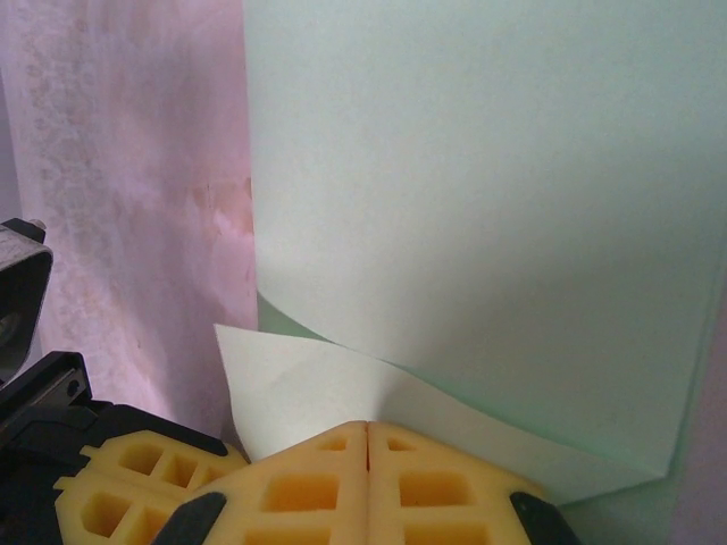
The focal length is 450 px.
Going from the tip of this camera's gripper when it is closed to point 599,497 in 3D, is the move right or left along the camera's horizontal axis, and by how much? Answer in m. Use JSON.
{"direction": "right", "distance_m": 0.033}

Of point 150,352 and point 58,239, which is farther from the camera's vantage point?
point 58,239

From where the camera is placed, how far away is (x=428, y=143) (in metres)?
0.077

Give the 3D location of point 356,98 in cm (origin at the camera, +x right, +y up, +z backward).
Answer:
(-0.1, 3.5, -8.8)

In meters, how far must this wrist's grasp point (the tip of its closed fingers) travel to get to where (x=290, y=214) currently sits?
0.056

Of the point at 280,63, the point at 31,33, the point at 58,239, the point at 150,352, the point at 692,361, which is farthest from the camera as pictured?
the point at 58,239

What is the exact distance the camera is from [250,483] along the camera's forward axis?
0.220 ft

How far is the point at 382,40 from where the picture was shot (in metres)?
0.081

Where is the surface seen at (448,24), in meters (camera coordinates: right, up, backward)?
(0.013, 0.040, -0.071)

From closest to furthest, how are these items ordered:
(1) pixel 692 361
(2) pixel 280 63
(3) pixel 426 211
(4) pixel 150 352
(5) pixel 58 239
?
(1) pixel 692 361
(3) pixel 426 211
(2) pixel 280 63
(4) pixel 150 352
(5) pixel 58 239

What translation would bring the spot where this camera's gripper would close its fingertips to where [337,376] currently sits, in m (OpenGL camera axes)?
(-0.006, 0.013, -0.008)

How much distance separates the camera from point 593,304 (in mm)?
60

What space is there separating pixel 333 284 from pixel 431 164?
3.7 cm

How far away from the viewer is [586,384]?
62 millimetres

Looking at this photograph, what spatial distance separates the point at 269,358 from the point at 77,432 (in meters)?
0.060

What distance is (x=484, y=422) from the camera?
0.074m

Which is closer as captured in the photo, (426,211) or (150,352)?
(426,211)

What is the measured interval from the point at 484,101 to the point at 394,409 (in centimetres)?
5.9

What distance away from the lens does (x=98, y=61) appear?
0.207 meters

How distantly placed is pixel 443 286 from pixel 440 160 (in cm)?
2.1

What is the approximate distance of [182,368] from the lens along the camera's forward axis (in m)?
0.181

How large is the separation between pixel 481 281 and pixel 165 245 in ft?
0.467

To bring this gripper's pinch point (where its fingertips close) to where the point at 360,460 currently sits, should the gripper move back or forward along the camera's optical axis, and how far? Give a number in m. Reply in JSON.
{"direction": "back", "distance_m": 0.020}

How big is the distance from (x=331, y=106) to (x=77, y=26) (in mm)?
211

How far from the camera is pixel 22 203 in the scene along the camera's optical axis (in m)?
0.473

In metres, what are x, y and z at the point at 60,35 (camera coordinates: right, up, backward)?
(-0.172, 0.138, -0.252)
